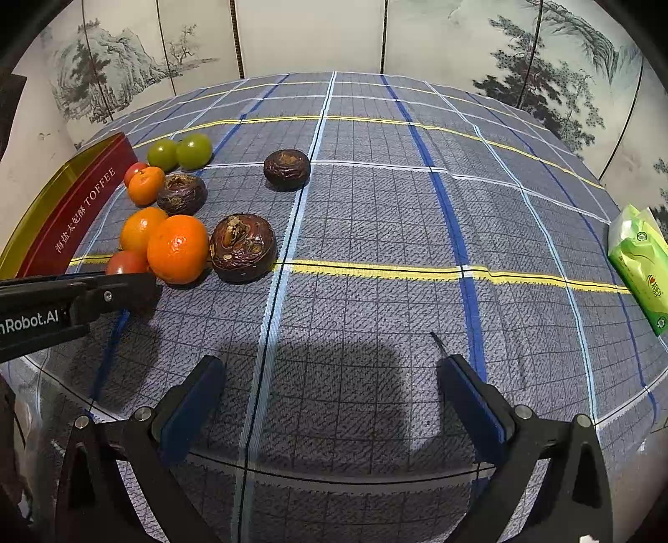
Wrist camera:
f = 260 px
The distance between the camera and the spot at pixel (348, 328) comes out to 12.2 centimeters.
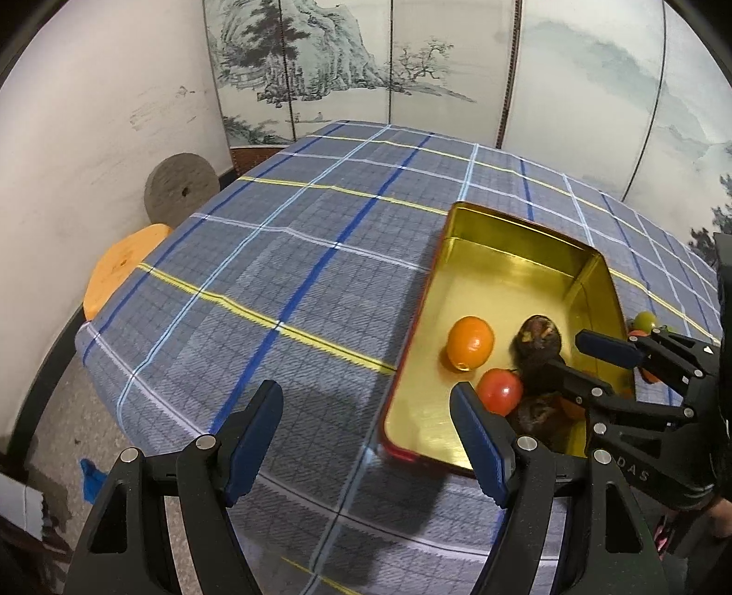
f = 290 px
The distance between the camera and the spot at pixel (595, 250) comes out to 22.3 centimeters.
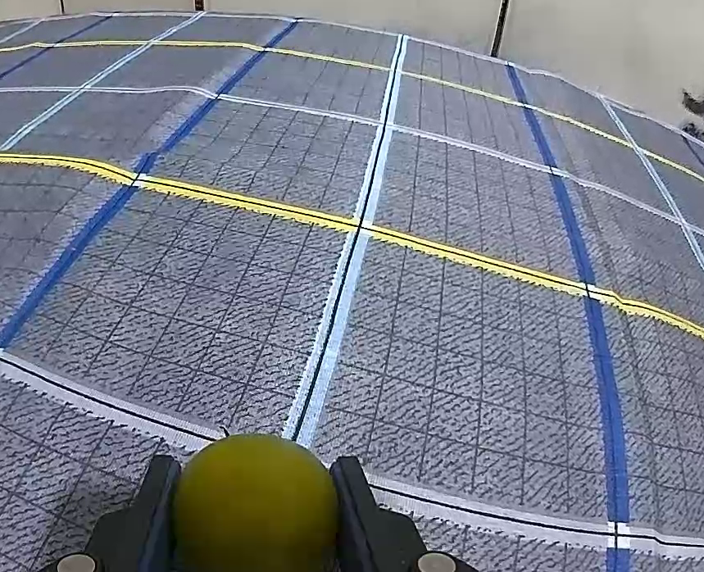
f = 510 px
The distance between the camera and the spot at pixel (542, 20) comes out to 67.5 centimeters.
